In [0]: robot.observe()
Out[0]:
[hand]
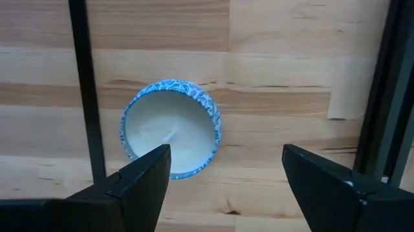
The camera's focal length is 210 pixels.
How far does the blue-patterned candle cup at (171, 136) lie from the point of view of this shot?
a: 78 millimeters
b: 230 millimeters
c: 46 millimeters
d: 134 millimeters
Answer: d
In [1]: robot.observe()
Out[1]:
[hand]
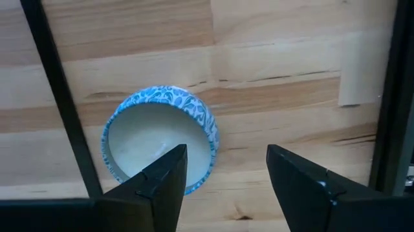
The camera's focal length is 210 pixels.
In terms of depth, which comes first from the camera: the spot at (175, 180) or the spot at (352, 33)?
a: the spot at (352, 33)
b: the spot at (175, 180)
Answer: b
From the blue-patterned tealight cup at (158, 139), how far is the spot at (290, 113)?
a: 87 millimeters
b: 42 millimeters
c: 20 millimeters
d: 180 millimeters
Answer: a
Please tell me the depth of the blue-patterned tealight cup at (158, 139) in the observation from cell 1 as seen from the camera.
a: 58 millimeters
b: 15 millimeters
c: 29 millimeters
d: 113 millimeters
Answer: d
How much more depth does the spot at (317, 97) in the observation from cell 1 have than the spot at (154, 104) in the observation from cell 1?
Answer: 31 millimeters
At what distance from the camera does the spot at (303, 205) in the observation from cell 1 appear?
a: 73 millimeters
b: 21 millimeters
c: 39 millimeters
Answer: a
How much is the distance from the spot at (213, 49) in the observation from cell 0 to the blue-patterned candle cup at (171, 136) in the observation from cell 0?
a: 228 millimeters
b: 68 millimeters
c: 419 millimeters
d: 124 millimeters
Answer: b
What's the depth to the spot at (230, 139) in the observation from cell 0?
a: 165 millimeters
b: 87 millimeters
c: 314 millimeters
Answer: a
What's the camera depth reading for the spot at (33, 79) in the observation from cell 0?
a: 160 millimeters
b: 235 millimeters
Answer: a
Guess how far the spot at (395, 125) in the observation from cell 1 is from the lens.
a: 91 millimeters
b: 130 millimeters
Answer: b
